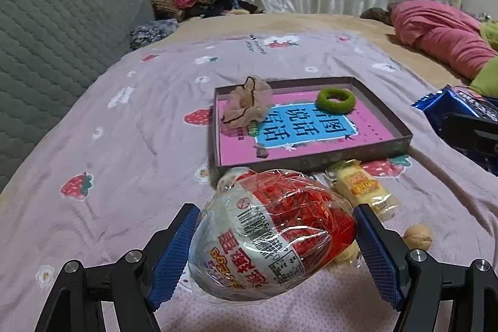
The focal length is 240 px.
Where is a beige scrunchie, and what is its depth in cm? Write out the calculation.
Pixel: (247, 103)
Edges: (222, 127), (269, 85)
Apparent size = √((269 - 222)² + (127 - 85)²) = 63 px
Physical size ≈ 11.0 cm
Depth = focal length · physical size / apparent size = 240 · 11.0 / 63 = 41.9 cm
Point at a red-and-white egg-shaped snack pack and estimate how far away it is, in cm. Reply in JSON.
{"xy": [270, 234], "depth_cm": 8.1}
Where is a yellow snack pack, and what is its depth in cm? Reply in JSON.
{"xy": [364, 187], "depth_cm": 26.4}
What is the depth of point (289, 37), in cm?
85.7
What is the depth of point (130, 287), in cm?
5.2
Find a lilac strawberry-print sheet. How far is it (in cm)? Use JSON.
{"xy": [126, 148], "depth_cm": 34.6}
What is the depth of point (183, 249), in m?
0.086
